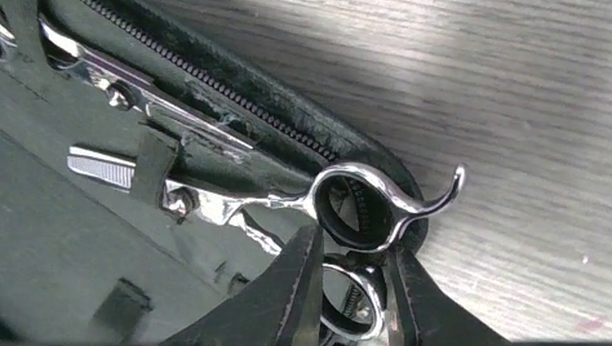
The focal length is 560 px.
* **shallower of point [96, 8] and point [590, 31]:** point [590, 31]
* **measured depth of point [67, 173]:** 23.8 centimeters
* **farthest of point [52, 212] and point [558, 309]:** point [52, 212]
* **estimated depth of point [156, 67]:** 17.2 centimeters
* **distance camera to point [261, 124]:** 16.0 centimeters
